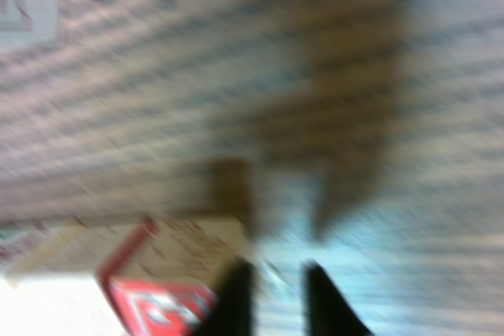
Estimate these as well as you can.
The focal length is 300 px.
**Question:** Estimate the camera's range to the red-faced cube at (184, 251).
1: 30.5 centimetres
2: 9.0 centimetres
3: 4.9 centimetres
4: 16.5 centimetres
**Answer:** 2

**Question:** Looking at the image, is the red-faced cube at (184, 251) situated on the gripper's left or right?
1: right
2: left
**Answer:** 2

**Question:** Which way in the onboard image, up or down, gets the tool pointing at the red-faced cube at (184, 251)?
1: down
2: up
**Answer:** 2

